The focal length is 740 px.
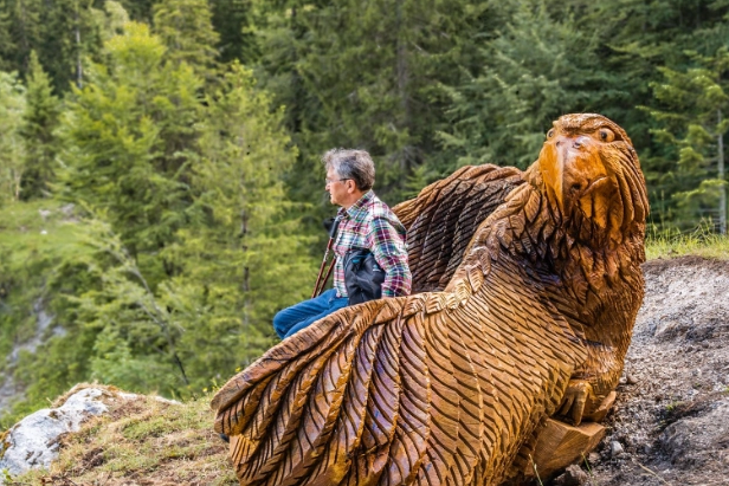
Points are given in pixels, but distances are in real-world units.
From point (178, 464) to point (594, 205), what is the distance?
12.3ft

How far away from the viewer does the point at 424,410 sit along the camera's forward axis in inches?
142

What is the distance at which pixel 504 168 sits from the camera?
5.95 m

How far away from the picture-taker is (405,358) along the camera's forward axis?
3.77 meters

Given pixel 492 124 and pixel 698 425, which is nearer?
pixel 698 425

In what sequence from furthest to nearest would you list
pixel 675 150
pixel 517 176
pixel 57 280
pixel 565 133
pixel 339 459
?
pixel 57 280, pixel 675 150, pixel 517 176, pixel 565 133, pixel 339 459

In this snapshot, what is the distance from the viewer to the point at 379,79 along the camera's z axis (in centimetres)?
2037

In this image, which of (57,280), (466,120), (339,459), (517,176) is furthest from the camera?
(57,280)

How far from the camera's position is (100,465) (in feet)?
19.6

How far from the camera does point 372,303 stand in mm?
3902

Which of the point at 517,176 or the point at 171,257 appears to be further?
the point at 171,257

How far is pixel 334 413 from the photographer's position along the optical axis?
3450 millimetres

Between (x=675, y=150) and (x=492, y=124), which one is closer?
(x=675, y=150)

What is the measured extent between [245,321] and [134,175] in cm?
827

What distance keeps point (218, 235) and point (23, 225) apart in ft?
69.2

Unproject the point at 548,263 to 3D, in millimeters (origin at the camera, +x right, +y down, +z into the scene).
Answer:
(1137, 126, 4621)

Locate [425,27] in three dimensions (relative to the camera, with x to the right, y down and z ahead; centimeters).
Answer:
(162, -574, 2013)

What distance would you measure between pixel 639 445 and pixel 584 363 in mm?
716

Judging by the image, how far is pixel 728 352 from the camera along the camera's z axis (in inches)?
209

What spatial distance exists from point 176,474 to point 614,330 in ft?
11.1

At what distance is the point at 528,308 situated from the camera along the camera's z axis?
445 cm

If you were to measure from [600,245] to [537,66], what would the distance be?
13.5 metres

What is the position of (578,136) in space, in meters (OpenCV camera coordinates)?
(1.23, -0.61, 4.35)
